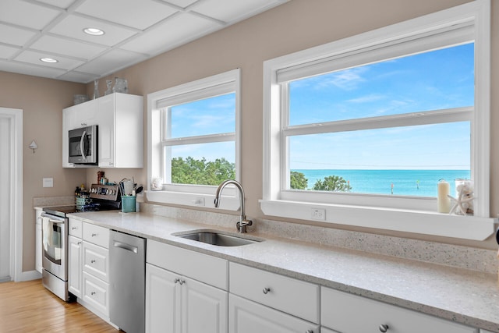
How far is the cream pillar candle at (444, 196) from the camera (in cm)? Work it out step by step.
Opposite edges: (443, 179), (443, 213)
True span ≈ 17.1 cm
Span in pixels = 213 − 179 = 34 px
Focal length ≈ 380 px
Depth = focal length × true span / span in pixels = 380 × 17.1 / 34 = 191.1 cm
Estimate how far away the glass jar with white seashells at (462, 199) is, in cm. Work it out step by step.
Opposite edges: (461, 179), (461, 215)
True span ≈ 17.1 cm
Span in pixels = 215 − 179 = 36 px
Depth = focal length × true span / span in pixels = 380 × 17.1 / 36 = 180.5 cm
